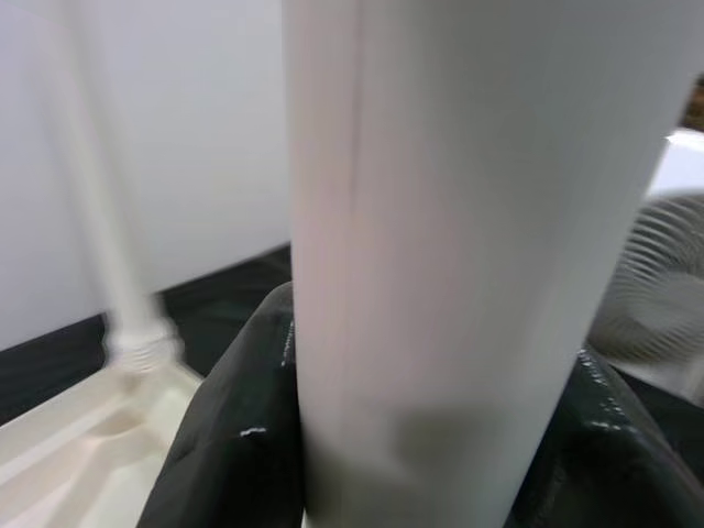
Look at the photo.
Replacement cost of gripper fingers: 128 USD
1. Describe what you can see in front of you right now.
A smooth white column or cylinder fills the middle of the view, with black gripper fingers on either side of it. To the left is a cream-white tray-like object with an upright pole, against a pale background with black along the bottom. On the right edge there is a blurry round object with curved ridges, which looks like a fan.
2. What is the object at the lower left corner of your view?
A cream-white tray-like piece with a pole
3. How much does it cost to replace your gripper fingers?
Replacing the gripper fingers costs 128 USD.
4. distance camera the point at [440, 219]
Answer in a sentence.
The estimated depth of the point at [440, 219] from the camera is 5.2 cm.
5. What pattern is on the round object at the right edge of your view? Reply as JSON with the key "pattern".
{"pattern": "curved concentric ridges"}
